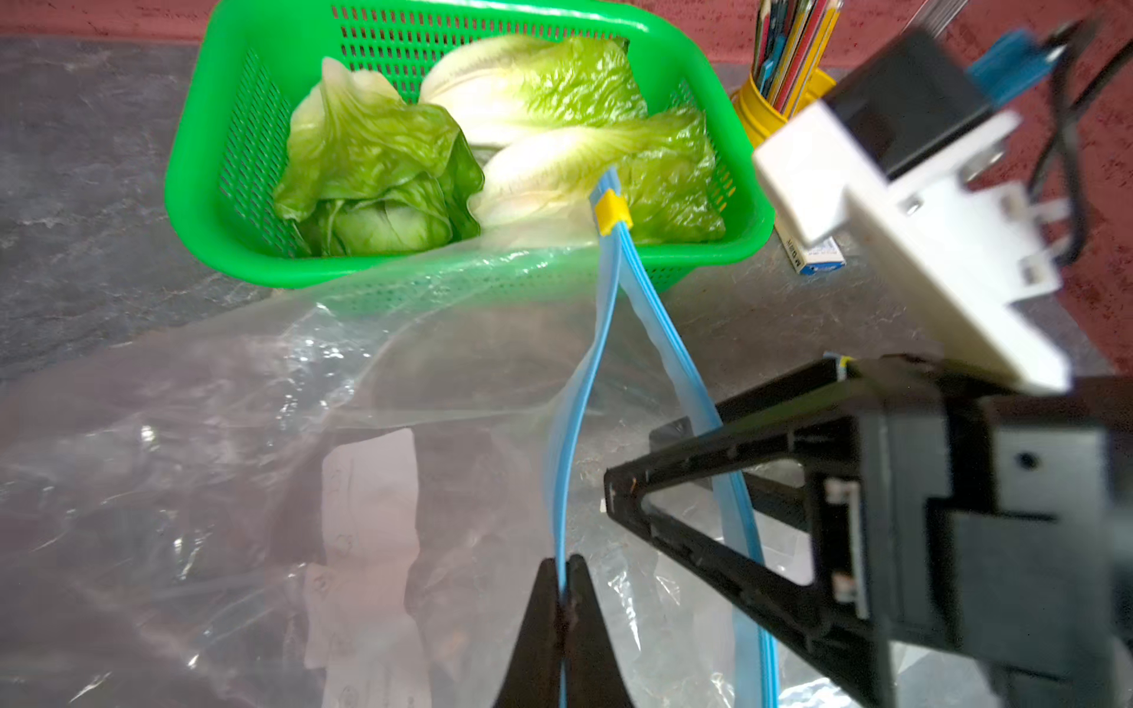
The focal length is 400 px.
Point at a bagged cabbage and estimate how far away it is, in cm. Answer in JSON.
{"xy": [383, 175], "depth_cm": 22.2}
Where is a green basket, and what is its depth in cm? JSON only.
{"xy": [269, 40], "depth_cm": 29.1}
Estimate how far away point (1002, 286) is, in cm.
9.0
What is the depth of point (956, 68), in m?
0.087
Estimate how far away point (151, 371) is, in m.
0.258
